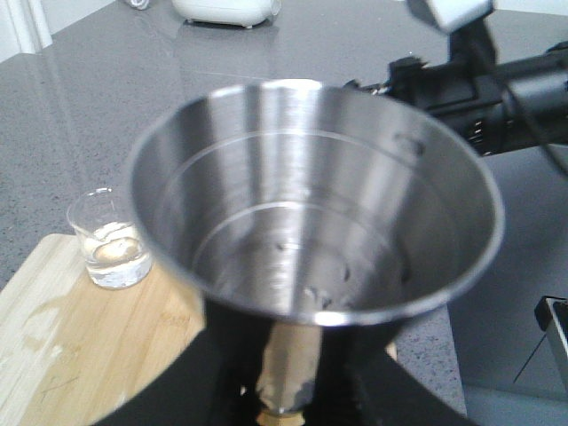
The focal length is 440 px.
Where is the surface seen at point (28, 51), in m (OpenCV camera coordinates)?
(-0.421, -0.238, 0.728)

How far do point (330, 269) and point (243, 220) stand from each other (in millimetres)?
27

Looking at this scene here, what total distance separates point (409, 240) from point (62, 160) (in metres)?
0.473

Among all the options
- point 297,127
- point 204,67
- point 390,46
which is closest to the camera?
point 297,127

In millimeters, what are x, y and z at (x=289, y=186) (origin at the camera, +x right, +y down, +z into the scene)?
(1, -2, 111)

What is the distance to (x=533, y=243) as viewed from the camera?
84.4cm

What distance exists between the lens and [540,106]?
0.267 m

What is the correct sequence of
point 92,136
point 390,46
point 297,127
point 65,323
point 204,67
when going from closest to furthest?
1. point 297,127
2. point 65,323
3. point 92,136
4. point 204,67
5. point 390,46

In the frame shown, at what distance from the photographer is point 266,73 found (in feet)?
2.346

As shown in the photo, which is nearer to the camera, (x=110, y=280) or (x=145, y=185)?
(x=145, y=185)

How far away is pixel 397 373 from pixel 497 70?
0.255 meters

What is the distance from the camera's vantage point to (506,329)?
3.266 feet

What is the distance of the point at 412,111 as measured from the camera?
0.300ft

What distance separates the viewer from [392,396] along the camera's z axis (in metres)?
0.064

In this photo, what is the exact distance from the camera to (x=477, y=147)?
10.87 inches

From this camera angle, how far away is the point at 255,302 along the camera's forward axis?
0.393ft

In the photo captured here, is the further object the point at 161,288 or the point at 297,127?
the point at 161,288

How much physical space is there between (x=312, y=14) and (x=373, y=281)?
98.9 centimetres

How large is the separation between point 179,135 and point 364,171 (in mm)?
44

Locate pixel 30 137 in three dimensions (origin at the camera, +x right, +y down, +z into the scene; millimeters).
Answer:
(-298, -68, 518)

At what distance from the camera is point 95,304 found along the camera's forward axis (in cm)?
31.1

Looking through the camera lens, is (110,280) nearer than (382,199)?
No

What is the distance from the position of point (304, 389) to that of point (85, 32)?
0.897 metres
